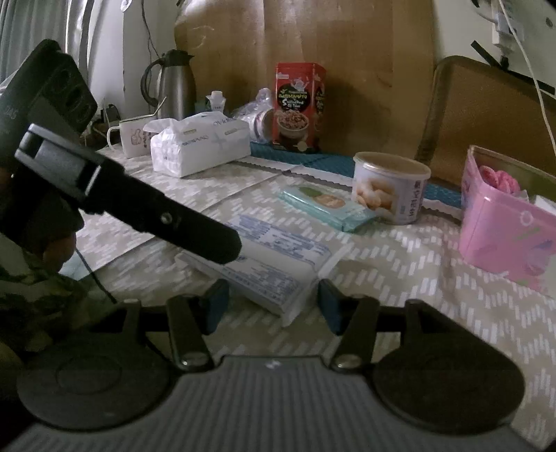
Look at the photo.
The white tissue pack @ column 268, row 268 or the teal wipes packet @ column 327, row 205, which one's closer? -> the white tissue pack
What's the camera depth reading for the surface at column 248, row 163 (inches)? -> 16.1 inches
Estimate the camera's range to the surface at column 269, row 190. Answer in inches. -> 11.9 inches
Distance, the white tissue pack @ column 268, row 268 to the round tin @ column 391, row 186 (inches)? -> 5.6 inches
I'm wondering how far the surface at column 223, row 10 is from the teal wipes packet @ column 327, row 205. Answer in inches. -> 26.7 inches
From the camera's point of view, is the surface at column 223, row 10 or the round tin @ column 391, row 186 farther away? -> the surface at column 223, row 10
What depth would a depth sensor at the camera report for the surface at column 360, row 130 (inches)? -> 20.3 inches
